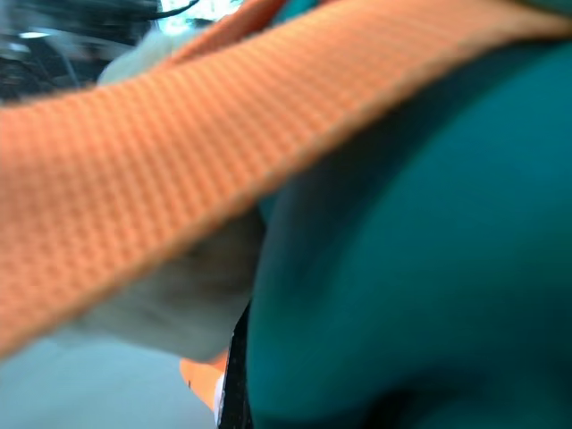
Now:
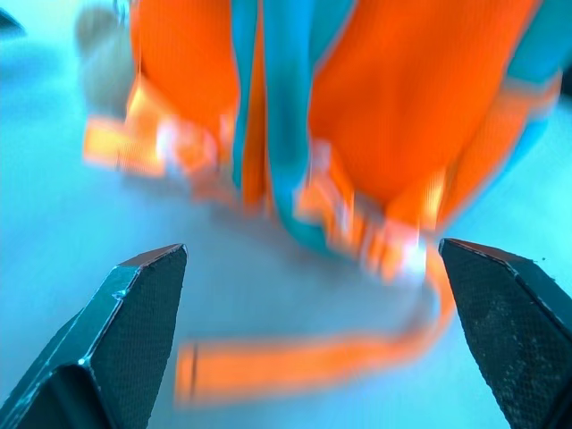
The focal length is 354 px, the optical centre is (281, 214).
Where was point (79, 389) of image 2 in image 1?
on the gripper
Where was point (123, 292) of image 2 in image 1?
on the gripper
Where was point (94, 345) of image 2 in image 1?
on the gripper
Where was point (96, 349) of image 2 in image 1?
on the gripper
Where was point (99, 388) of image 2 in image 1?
on the gripper
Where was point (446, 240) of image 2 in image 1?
on the gripper
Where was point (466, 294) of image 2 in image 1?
on the gripper
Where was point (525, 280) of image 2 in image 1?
on the gripper
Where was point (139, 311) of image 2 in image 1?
on the gripper
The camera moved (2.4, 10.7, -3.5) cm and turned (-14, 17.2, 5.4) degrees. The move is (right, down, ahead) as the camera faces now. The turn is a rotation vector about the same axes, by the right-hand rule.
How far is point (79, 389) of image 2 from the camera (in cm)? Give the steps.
Same point in image 1: it moves with the camera, so can't triangulate
Estimated depth ~ 5.9 cm
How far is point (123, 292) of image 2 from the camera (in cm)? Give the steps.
Same point in image 1: it moves with the camera, so can't triangulate
Estimated depth ~ 7.0 cm
